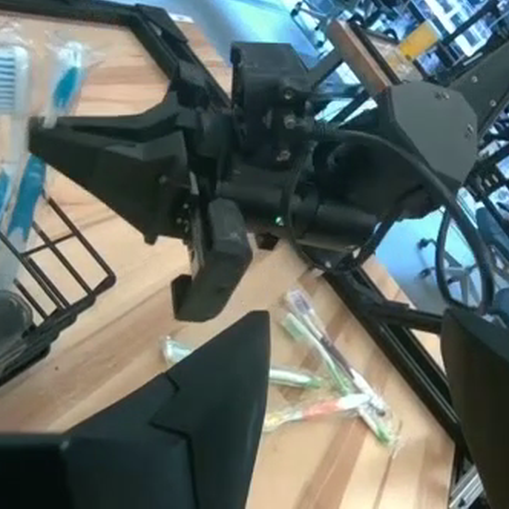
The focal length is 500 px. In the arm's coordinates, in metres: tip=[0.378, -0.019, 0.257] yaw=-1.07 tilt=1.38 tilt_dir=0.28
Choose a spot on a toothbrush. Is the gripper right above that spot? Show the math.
Toothbrush: pixel (5, 59)
Where the gripper would land: below the image
Gap right in the image ≈ -0.107 m
Gap up in the image ≈ 0.118 m
Image right, in the arm's axes = (cos(yaw), sin(yaw)) = (cos(-1.07), sin(-1.07)) = (0.480, -0.877)
Image up, in the arm's axes = (-sin(yaw), cos(yaw)) = (0.877, 0.480)
Move = gap right · image right + gap up · image up = -0.107 · (0.480, -0.877) + 0.118 · (0.877, 0.480) = (0.052, 0.150) m
New position = tip + move = (0.378, -0.019) + (0.052, 0.150) = (0.430, 0.131) m
Length of the move = √(0.052² + 0.150²) = 0.159 m
Lined up (within 0.02 m)? 0.159 ≥ 0.02, so no
